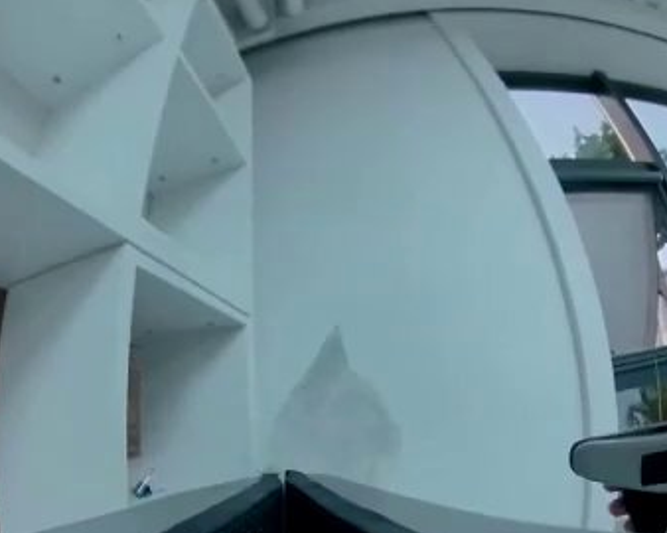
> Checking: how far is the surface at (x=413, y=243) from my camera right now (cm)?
82.5 centimeters
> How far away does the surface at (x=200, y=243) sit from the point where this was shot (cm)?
52.2 centimeters
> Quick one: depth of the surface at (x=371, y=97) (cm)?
107.9 centimeters
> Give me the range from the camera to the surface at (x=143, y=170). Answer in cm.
25.2 centimeters
